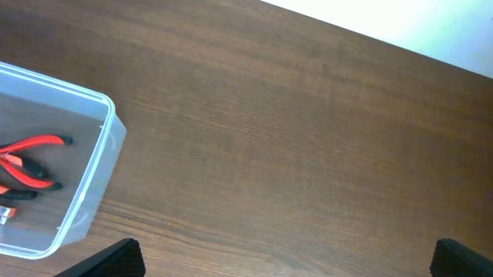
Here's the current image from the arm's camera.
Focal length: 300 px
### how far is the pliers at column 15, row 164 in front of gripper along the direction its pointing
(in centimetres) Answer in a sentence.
Looking down the gripper's axis, the fingertips are behind the pliers at column 15, row 164 by 26.1 cm.

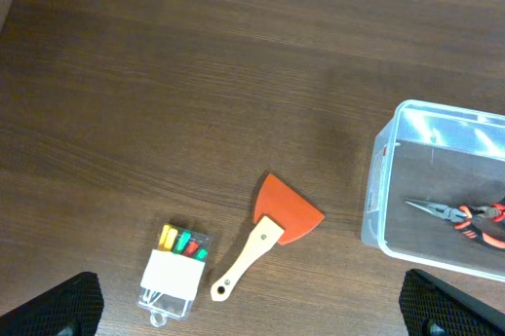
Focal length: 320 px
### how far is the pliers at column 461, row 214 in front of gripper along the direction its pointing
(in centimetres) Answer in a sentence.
Looking down the gripper's axis, the fingertips are behind the pliers at column 461, row 214 by 29.4 cm.

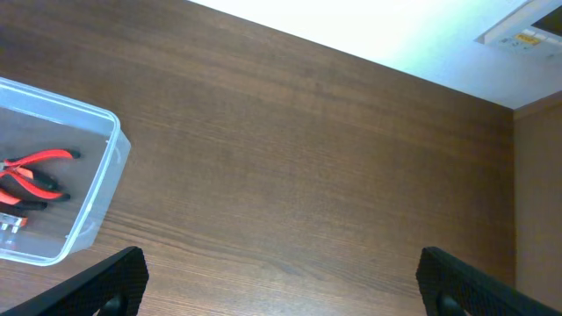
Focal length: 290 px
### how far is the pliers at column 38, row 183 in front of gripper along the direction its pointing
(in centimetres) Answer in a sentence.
Looking down the gripper's axis, the fingertips are behind the pliers at column 38, row 183 by 25.9 cm.

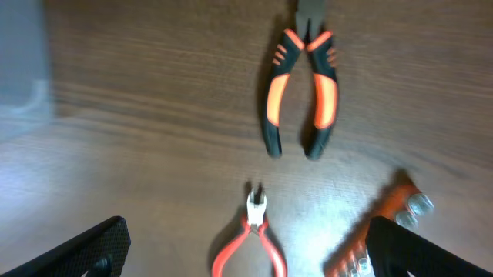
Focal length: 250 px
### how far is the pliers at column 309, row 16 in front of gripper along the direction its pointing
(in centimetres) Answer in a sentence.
Looking down the gripper's axis, the fingertips are behind the pliers at column 309, row 16 by 11.1 cm.

